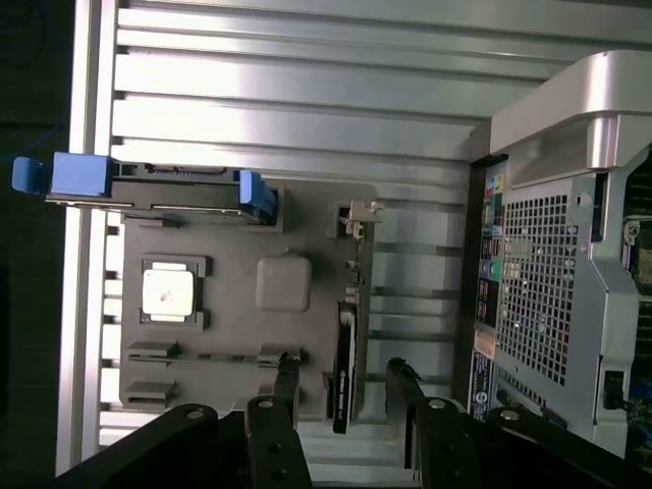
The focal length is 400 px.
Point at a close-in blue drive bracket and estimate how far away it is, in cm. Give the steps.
Position in the image: (257, 196)
Endpoints: (258, 173), (258, 210)
Size in the image = 210 − 173 = 37 px
True size ≈ 1.9 cm
Distance = focal length × true size ÷ size in the image = 400 × 1.9 ÷ 37 = 20.5 cm
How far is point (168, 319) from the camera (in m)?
0.34
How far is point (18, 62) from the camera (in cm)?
120.6
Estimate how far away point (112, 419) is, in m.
0.36
